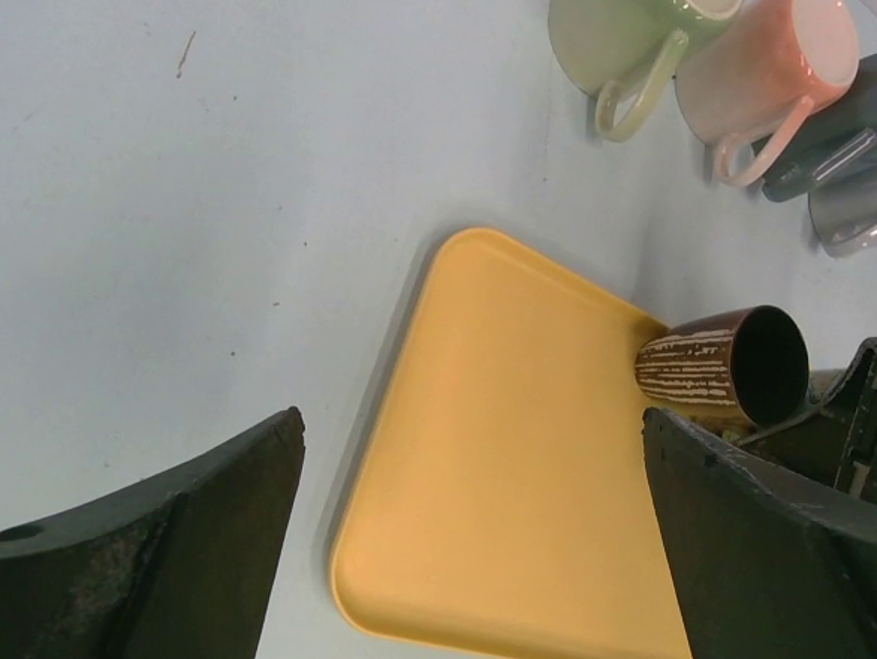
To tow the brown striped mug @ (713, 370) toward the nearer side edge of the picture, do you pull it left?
no

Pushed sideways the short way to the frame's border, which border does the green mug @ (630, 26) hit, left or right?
right

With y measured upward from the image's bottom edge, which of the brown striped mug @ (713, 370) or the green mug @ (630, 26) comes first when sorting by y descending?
the green mug

